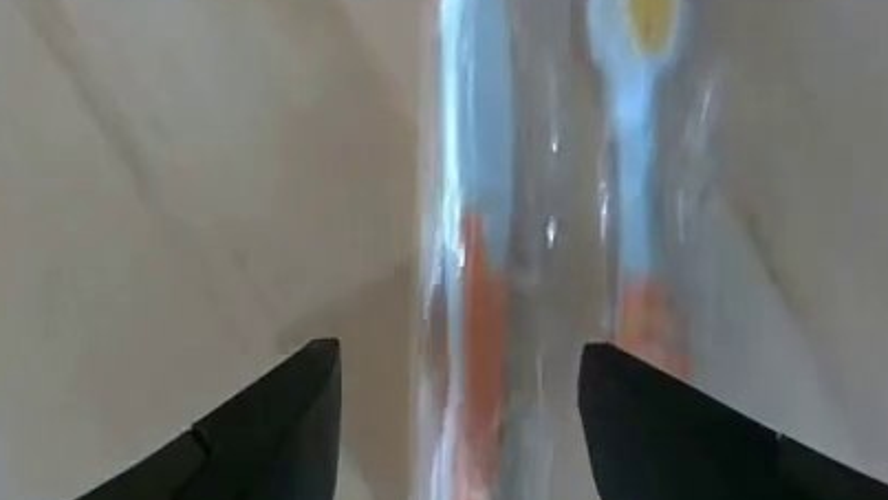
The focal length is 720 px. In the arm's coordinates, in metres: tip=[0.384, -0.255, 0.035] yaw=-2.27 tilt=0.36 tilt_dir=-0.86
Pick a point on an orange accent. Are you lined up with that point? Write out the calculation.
Orange accent: pixel (485, 287)
Where the gripper would land: (450, 371)
Gap right in the image ≈ 0.007 m
Gap up in the image ≈ 0.015 m
Image right, in the arm's axes = (cos(yaw), sin(yaw)) = (cos(-2.27), sin(-2.27)) = (-0.644, -0.765)
Image up, in the arm's axes = (-sin(yaw), cos(yaw)) = (0.765, -0.644)
Move = gap right * image right + gap up * image up = 0.007 * (-0.644, -0.765) + 0.015 * (0.765, -0.644) = (0.007, -0.015) m
Target = tip + move = (0.384, -0.255) + (0.007, -0.015) = (0.391, -0.270) m
Length of the move = sqrt(0.007^2 + (-0.015)^2) = 0.017 m
Lined up (within 0.02 m)? 0.017 < 0.02, so yes
